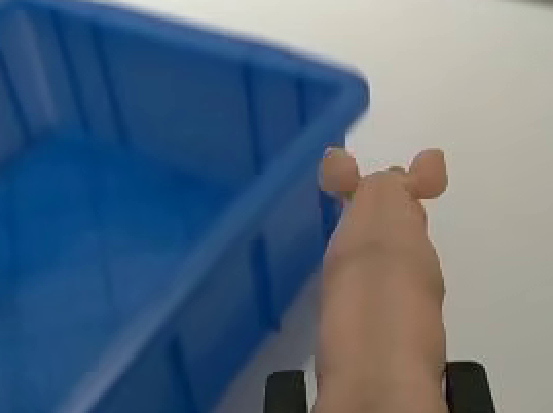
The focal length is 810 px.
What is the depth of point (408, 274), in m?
0.17
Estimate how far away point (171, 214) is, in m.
0.34
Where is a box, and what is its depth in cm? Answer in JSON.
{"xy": [171, 50], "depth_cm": 32.4}
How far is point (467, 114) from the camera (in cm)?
40.3
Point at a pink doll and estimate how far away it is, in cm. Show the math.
Position in the image: (379, 315)
Edges: (317, 353), (445, 353)
Apparent size = 445 − 317 = 128 px
Real size ≈ 2.6 cm
Distance from the camera = focal length × real size ÷ apparent size = 810 × 2.6 ÷ 128 = 16.5 cm
